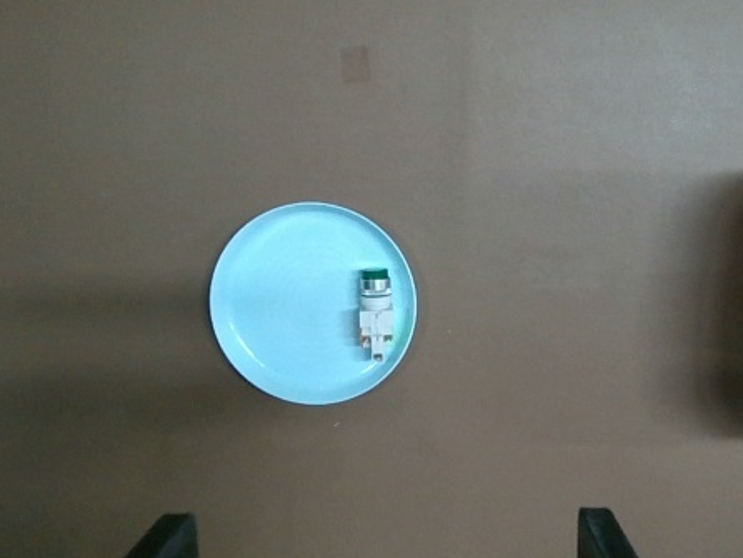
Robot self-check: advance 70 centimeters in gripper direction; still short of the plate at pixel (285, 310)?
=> no
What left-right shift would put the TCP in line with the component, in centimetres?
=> Close to 4 centimeters to the left.
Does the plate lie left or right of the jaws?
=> The plate? left.
